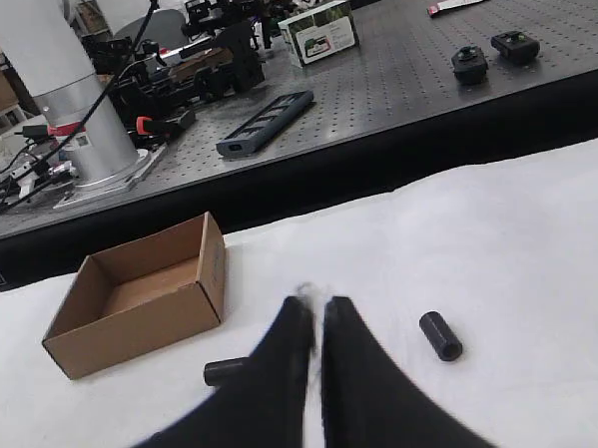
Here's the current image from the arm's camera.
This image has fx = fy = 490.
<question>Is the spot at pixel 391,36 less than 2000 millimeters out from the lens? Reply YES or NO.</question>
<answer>YES</answer>
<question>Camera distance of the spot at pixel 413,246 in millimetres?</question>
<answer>Its depth is about 427 millimeters.</answer>
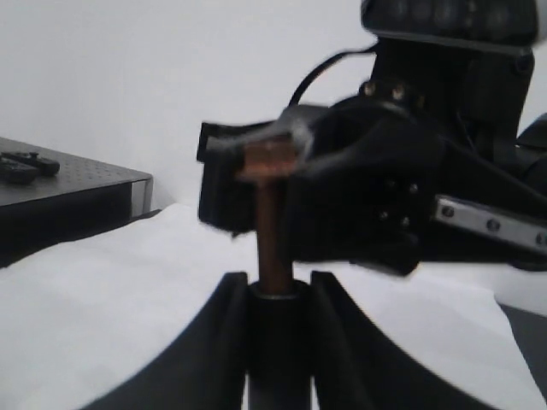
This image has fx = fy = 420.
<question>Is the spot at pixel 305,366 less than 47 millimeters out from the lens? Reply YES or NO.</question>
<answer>NO</answer>
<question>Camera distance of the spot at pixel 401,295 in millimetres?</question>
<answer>Its depth is about 610 millimeters.</answer>
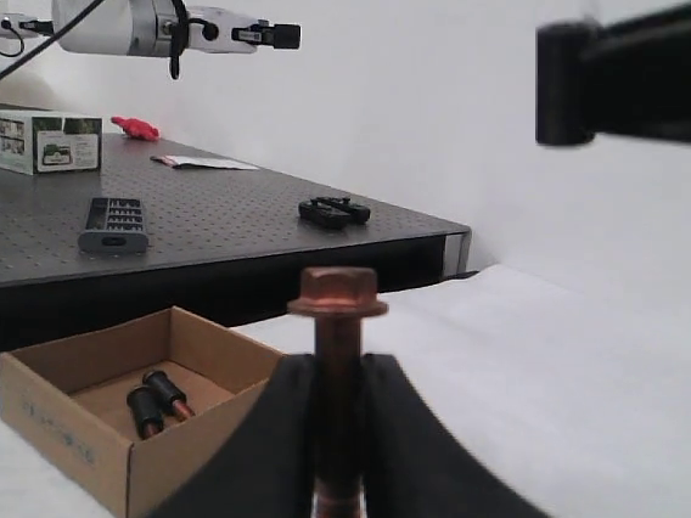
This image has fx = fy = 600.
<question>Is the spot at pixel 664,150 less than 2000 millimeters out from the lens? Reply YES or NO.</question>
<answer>YES</answer>
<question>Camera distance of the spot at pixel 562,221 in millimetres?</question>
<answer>Its depth is about 871 millimeters.</answer>
